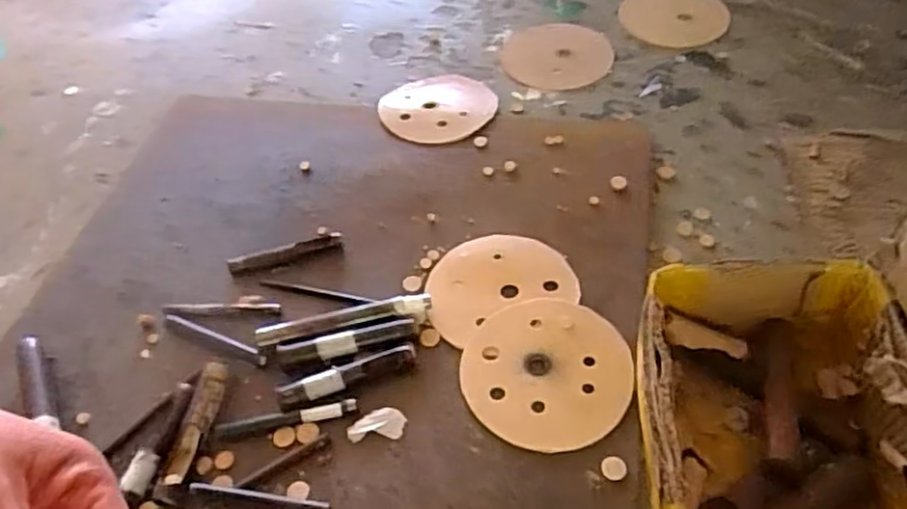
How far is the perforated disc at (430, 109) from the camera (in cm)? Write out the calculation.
Edge pixels: (378, 118), (498, 98)
Real size ≈ 11.2 cm
Size in the image = √((498 − 378)² + (118 − 98)²) = 122 px
Focal length ≈ 700 px
Distance = focal length × real size / size in the image = 700 × 11.2 / 122 = 64.3 cm
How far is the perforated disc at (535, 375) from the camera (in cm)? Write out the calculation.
Edge pixels: (458, 375), (634, 375)
Real size ≈ 11.3 cm
Size in the image = 634 − 458 = 176 px
Distance = focal length × real size / size in the image = 700 × 11.3 / 176 = 44.9 cm
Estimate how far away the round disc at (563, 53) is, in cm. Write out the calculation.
Edge pixels: (499, 56), (614, 56)
Real size ≈ 11.3 cm
Size in the image = 614 − 499 = 115 px
Distance = focal length × real size / size in the image = 700 × 11.3 / 115 = 68.8 cm
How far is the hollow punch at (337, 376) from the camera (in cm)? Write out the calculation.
Edge pixels: (277, 401), (416, 352)
Real size ≈ 9.5 cm
Size in the image = √((416 − 277)² + (401 − 352)²) = 147 px
Distance = focal length × real size / size in the image = 700 × 9.5 / 147 = 45.2 cm
